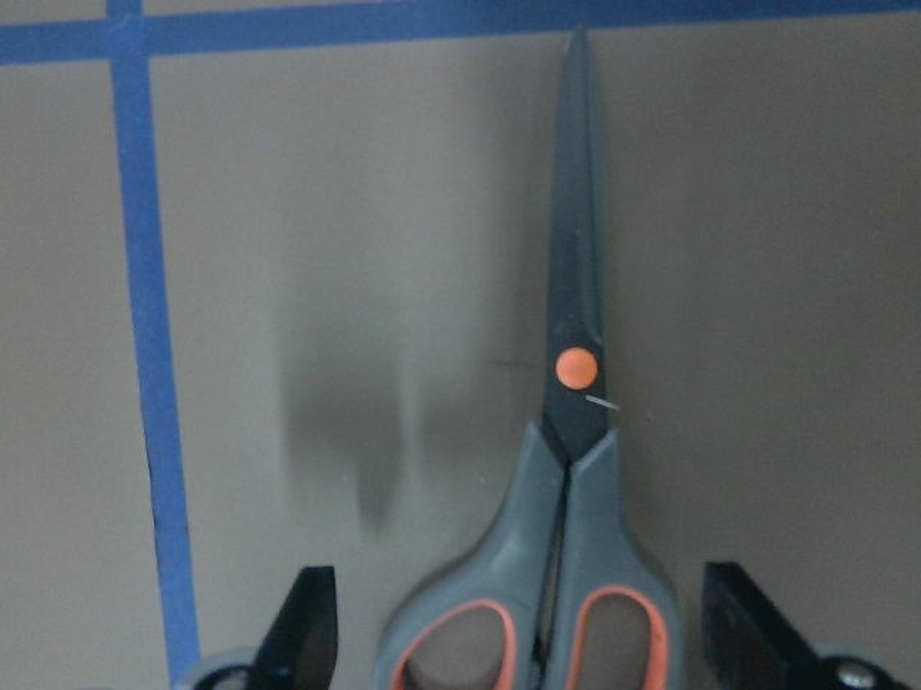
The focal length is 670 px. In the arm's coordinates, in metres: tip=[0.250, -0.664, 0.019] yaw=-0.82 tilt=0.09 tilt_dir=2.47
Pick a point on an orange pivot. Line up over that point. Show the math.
Orange pivot: at (577, 365)
Spot straight below the gripper: (516, 562)
Offset right in the picture: about 0.015 m
Offset up in the picture: about 0.051 m
Picture right, in the arm's axes = (cos(yaw), sin(yaw)) = (cos(-0.82), sin(-0.82)) = (0.682, -0.731)
Picture up, in the arm's axes = (-sin(yaw), cos(yaw)) = (0.731, 0.682)
Move = offset right * picture right + offset up * picture up = 0.015 * (0.682, -0.731) + 0.051 * (0.731, 0.682) = (0.048, 0.024) m
Target = tip + move = (0.250, -0.664) + (0.048, 0.024) = (0.298, -0.640) m
Distance to move = sqrt(0.048^2 + 0.024^2) = 0.054 m
Lined up before moving (within 0.02 m)? 0.054 >= 0.02, so no
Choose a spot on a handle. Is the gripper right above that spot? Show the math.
Handle: at (500, 578)
Spot straight below the gripper: (516, 562)
Offset right in the picture: about -0.005 m
Offset up in the picture: about -0.005 m
Picture right, in the arm's axes = (cos(yaw), sin(yaw)) = (cos(-0.82), sin(-0.82)) = (0.682, -0.731)
Picture up, in the arm's axes = (-sin(yaw), cos(yaw)) = (0.731, 0.682)
Move = offset right * picture right + offset up * picture up = -0.005 * (0.682, -0.731) + (-0.005) * (0.731, 0.682) = (-0.007, 0.000) m
Target = tip + move = (0.250, -0.664) + (-0.007, 0.000) = (0.243, -0.664) m
Distance to move = sqrt((-0.007)^2 + 0.000^2) = 0.007 m
Lined up (within 0.02 m)? 0.007 < 0.02, so yes
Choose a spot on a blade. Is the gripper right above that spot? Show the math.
Blade: at (577, 420)
Spot straight below the gripper: (516, 562)
Offset right in the picture: about 0.016 m
Offset up in the picture: about 0.037 m
Picture right, in the arm's axes = (cos(yaw), sin(yaw)) = (cos(-0.82), sin(-0.82)) = (0.682, -0.731)
Picture up, in the arm's axes = (-sin(yaw), cos(yaw)) = (0.731, 0.682)
Move = offset right * picture right + offset up * picture up = 0.016 * (0.682, -0.731) + 0.037 * (0.731, 0.682) = (0.038, 0.014) m
Target = tip + move = (0.250, -0.664) + (0.038, 0.014) = (0.288, -0.650) m
Distance to move = sqrt(0.038^2 + 0.014^2) = 0.040 m
Lined up (within 0.02 m)? 0.040 >= 0.02, so no
